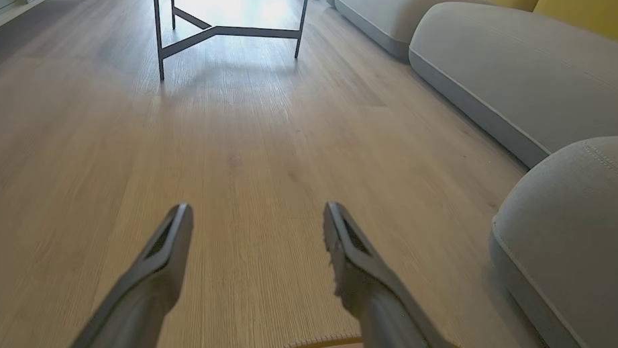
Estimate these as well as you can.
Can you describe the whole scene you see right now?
I'm looking across a wood-look floor, with my two gripper fingers reaching in from the bottom. Light grey upholstered seating with some yellow at the top runs along the right, and thin dark metal legs joined by a crossbar stand on the floor farther away. A small bit of something with a tan, textured edge shows at the very bottom.
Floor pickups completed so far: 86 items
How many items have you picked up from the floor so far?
I've picked up 86 items so far.
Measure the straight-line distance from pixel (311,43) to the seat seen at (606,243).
1.620 m
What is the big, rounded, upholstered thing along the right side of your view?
A light grey sofa
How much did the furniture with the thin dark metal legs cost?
I can't tell its price from what I see.
